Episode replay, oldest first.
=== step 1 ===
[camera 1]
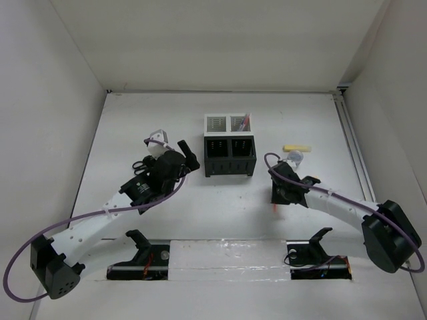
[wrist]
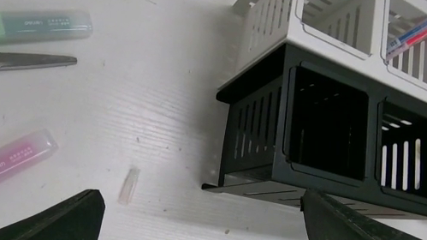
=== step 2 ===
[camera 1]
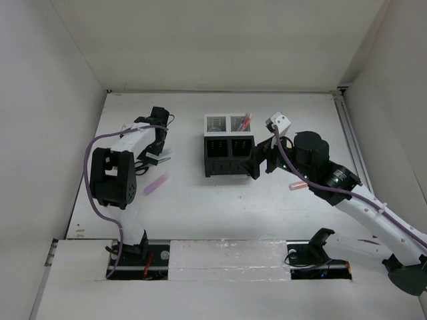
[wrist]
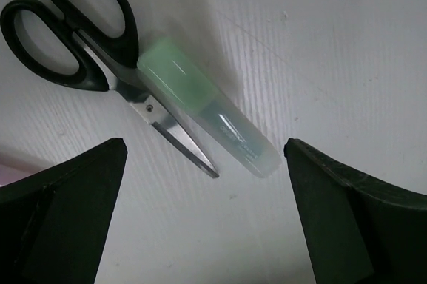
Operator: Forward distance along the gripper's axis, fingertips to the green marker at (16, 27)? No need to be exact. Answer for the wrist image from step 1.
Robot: about 18 cm
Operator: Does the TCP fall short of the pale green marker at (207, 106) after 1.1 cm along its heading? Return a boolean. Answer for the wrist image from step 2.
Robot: true
